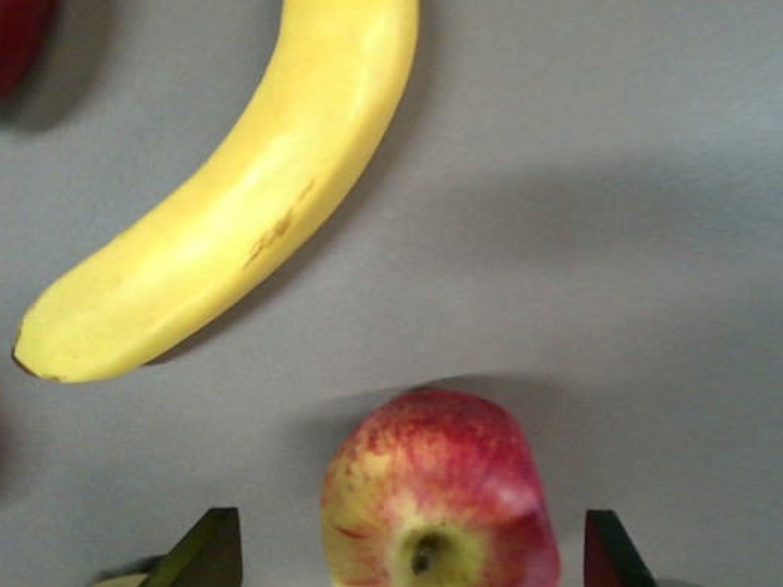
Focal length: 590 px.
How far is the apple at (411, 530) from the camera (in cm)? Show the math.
Real size ~ 6.2 cm
Opposite edges: (325, 554), (543, 495)
Apparent size = sqrt((543 - 325)**2 + (554 - 495)**2) = 226 px
Depth = focal length * real size / apparent size = 590 * 6.2 / 226 = 16.2 cm
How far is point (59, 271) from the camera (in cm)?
20.7
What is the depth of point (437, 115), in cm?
19.5
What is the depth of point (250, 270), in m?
0.172
